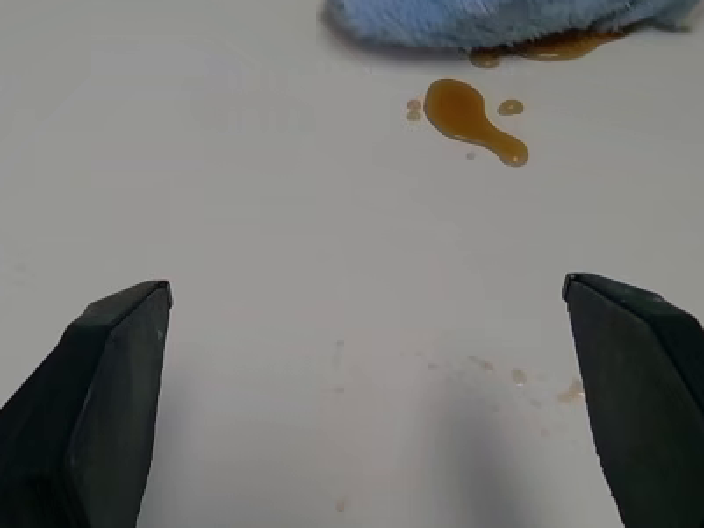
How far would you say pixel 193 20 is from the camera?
0.28 meters

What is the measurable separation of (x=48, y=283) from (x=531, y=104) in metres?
0.17

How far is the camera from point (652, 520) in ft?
0.30

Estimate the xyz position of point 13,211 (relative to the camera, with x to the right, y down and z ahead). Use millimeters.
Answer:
(-107, -17, 215)

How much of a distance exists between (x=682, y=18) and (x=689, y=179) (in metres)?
0.08

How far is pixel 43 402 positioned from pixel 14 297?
123 millimetres

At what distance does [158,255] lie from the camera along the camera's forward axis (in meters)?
0.20

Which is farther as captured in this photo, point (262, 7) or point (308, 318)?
point (262, 7)

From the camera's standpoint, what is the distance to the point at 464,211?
21.7 cm

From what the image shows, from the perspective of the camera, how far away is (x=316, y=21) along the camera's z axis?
280 millimetres

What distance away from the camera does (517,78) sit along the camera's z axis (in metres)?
0.26

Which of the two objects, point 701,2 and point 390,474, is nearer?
point 390,474

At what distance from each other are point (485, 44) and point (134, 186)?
5.49 inches

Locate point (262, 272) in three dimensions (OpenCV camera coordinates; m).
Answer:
(-0.026, 0.003, 0.201)

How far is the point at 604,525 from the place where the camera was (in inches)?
6.18

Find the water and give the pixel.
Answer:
(478, 121)

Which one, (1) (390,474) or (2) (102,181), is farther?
(2) (102,181)

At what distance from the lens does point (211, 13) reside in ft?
0.93
